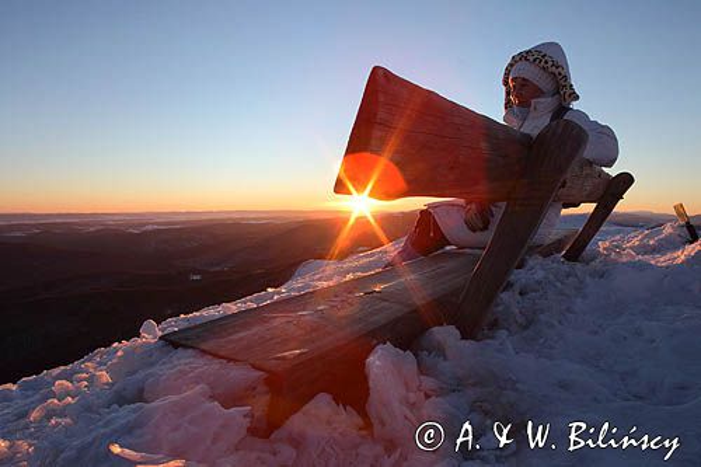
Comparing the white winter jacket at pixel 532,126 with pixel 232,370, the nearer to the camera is pixel 232,370.
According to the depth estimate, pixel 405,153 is 81.3 cm from the camera.
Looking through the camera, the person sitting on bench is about 198.0 cm away.
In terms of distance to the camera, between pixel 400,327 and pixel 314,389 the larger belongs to pixel 400,327.
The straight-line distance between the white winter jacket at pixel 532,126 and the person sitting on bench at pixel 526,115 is 13.5 cm.
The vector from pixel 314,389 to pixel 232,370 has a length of 17.2 cm.
